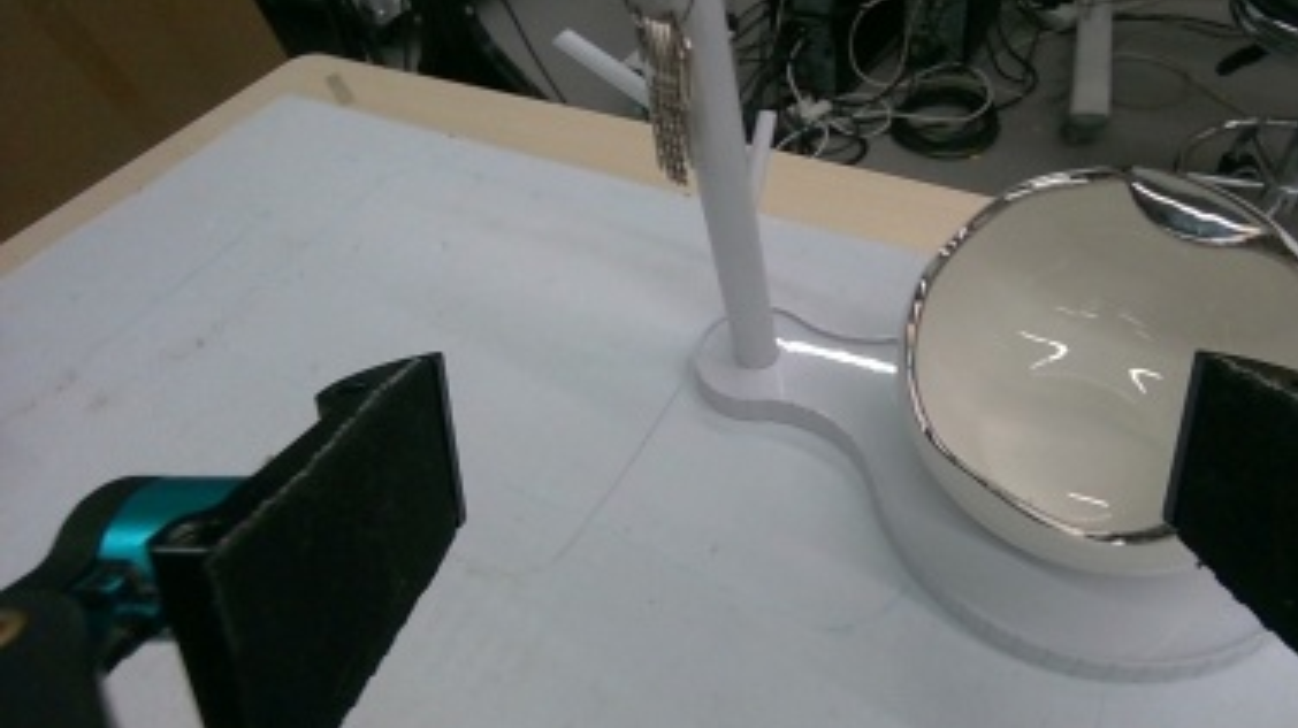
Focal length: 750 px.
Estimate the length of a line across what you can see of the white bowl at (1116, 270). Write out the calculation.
Actual size ~ 12.4 cm
Edges: (972, 516), (1241, 206)
Size in the image = sqrt((1241 - 972)**2 + (516 - 206)**2) = 410 px
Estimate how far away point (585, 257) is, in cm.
42.7
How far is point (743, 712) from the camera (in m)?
0.262
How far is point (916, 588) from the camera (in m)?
0.282
